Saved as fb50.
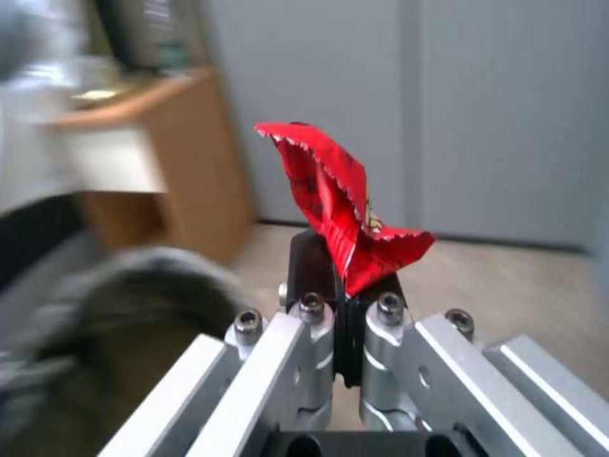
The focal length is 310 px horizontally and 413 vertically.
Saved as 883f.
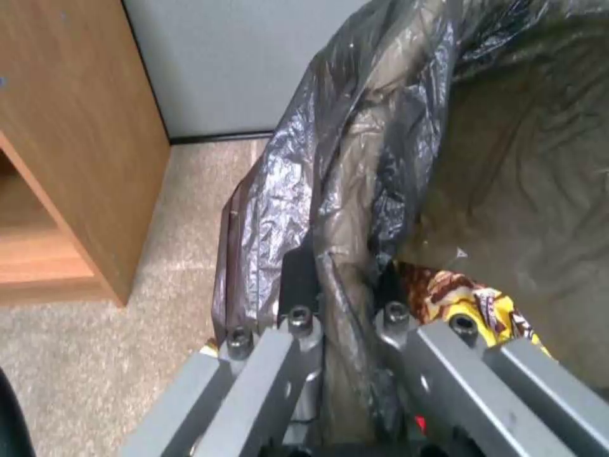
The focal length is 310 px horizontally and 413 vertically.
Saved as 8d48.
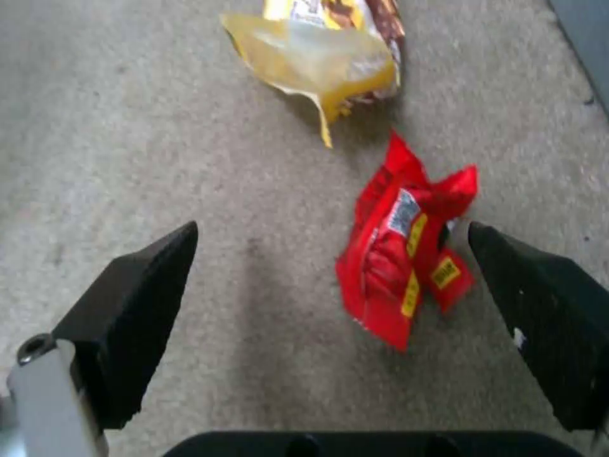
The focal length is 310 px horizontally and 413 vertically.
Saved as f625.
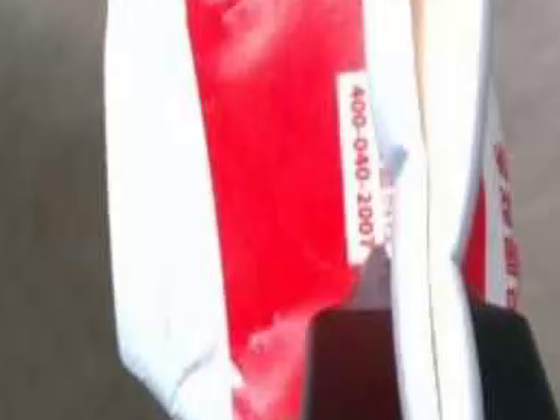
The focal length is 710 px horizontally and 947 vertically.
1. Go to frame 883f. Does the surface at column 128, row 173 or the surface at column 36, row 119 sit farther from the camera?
The surface at column 128, row 173
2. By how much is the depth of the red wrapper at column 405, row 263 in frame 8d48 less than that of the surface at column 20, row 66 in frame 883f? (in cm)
21.6 cm
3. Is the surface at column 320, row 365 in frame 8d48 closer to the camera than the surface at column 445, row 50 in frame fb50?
Yes
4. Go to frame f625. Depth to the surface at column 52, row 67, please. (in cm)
42.9 cm
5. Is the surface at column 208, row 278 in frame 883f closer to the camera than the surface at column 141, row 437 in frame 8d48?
No
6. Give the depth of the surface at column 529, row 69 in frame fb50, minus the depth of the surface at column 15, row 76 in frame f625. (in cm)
21.9 cm
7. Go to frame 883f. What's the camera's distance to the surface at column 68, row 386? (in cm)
46.9 cm
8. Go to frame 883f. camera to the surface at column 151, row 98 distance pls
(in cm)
63.1 cm
